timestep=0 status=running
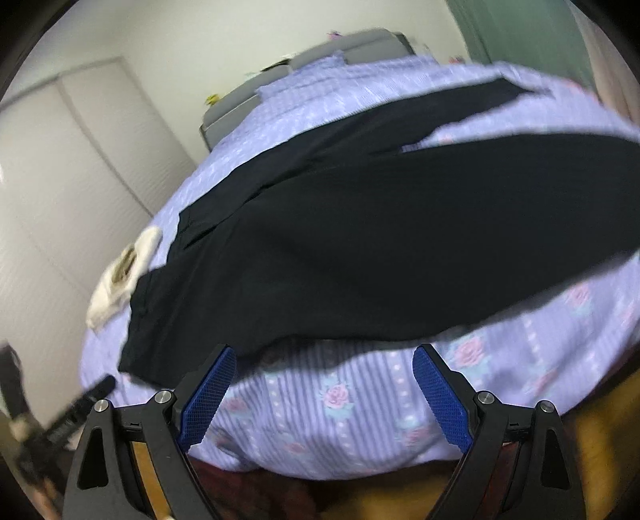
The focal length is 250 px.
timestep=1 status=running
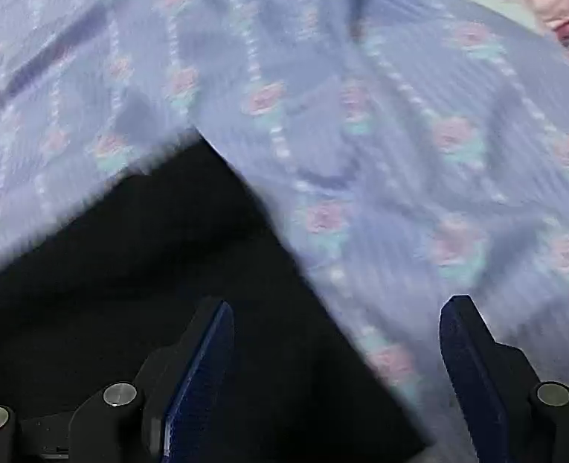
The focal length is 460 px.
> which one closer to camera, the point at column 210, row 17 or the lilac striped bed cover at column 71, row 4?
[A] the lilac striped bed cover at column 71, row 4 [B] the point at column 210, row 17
B
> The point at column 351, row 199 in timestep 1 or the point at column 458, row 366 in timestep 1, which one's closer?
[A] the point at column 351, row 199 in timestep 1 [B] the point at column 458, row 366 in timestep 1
B
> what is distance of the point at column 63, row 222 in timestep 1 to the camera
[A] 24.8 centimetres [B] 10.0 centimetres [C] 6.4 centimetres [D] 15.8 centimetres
A
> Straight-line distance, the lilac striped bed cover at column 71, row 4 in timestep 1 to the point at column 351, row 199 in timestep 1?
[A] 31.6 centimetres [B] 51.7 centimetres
A
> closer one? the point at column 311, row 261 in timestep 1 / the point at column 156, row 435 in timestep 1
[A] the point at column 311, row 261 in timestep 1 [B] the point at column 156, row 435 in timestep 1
B
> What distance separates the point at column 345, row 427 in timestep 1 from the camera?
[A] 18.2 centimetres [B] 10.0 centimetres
A
